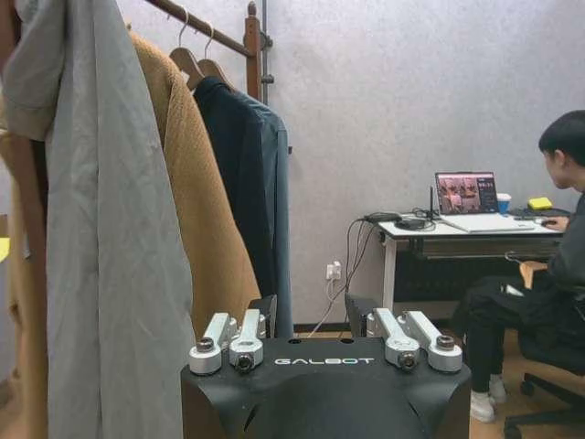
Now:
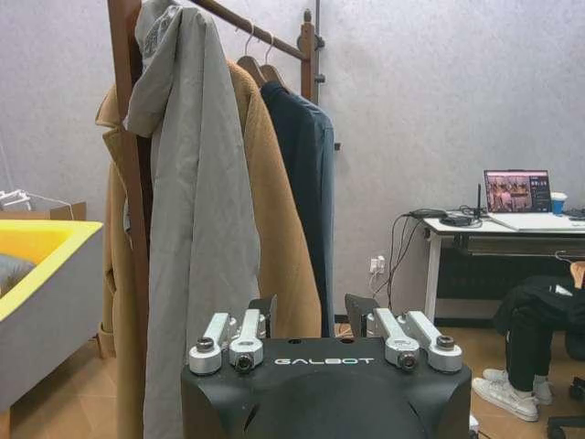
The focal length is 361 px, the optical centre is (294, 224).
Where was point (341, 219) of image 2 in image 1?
[295, 226]
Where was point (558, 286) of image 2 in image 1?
[509, 287]
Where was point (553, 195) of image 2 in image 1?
[499, 196]
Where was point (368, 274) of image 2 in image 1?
[325, 281]
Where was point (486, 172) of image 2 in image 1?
[437, 174]
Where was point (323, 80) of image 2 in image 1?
[272, 80]
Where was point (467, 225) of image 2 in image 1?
[421, 228]
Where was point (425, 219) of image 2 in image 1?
[380, 224]
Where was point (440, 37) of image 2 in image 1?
[388, 40]
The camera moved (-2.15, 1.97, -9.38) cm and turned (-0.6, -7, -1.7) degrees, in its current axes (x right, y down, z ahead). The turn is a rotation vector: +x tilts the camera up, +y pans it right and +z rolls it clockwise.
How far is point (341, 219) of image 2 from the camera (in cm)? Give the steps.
Match in image 1: (295, 226)
Lens distortion: small
With the camera's turn undone = (295, 226) rotated by (0.6, 7, 1.7) degrees = (339, 223)
Disparity in y = 223 - 219 = 4 px, too small to triangulate
Depth ≈ 217.2 cm
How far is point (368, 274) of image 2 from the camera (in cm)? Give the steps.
Match in image 1: (325, 281)
Lens distortion: small
With the camera's turn undone = (325, 281) rotated by (0.6, 7, 1.7) degrees = (368, 280)
Disparity in y = 280 - 274 = 6 px, too small to triangulate
Depth ≈ 224.5 cm
